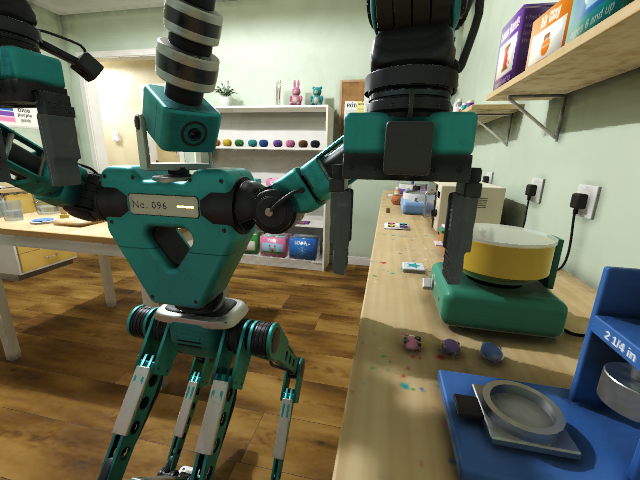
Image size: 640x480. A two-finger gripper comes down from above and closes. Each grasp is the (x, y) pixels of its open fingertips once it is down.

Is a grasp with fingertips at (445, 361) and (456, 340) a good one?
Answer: Yes

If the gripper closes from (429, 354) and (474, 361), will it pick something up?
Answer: No

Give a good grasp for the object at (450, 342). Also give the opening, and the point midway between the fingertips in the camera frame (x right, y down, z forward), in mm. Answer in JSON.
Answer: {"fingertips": [[428, 348], [472, 355]], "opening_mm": 64, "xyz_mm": [205, 177, 490]}

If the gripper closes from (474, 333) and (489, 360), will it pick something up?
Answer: No

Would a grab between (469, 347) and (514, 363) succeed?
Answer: Yes

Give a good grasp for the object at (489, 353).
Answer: [[472, 350], [510, 362]]

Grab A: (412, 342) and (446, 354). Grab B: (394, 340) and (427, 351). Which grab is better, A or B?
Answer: B

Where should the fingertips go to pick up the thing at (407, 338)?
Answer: [[395, 342], [427, 348]]

